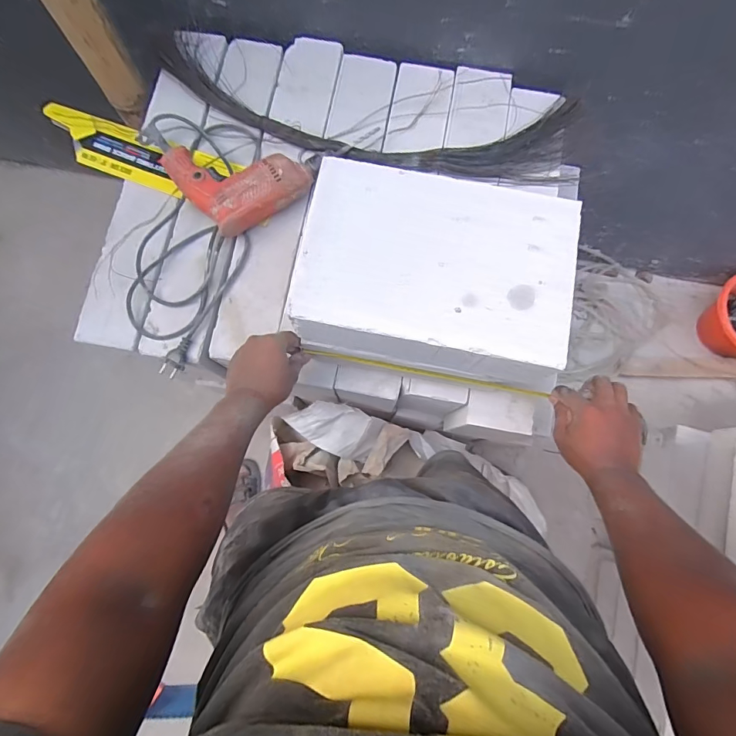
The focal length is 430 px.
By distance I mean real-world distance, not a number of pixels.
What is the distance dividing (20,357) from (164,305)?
102.7cm

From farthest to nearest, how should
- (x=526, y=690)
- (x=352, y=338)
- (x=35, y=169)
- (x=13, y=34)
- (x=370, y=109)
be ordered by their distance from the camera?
(x=35, y=169) → (x=13, y=34) → (x=370, y=109) → (x=352, y=338) → (x=526, y=690)

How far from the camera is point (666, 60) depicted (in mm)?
687

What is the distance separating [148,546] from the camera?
30.9 cm

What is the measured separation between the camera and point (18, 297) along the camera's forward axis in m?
1.313

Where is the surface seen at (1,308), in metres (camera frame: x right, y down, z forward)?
(-1.098, -0.179, 1.286)

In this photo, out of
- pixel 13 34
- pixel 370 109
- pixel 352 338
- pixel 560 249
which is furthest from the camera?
pixel 13 34

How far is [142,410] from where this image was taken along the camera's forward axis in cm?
115.1

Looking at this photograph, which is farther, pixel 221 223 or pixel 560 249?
pixel 221 223

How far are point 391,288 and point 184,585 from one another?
0.338 m

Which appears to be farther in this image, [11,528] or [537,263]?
[11,528]

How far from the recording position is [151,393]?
45.08 inches

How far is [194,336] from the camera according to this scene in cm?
65.0

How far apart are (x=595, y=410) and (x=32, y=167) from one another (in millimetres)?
1577

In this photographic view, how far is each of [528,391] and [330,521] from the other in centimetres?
33.2

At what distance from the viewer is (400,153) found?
0.691 m

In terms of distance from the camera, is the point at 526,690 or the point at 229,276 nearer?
the point at 526,690

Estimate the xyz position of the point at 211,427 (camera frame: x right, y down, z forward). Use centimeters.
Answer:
(-15.5, 5.8, 42.4)

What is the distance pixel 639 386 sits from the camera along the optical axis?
4.573 feet

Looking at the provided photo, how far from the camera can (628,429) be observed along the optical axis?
1.647ft

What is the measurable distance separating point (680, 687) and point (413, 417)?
23.71 inches

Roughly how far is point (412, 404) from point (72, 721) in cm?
68.8

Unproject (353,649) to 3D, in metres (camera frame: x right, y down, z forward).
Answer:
(-0.007, 0.140, 0.213)
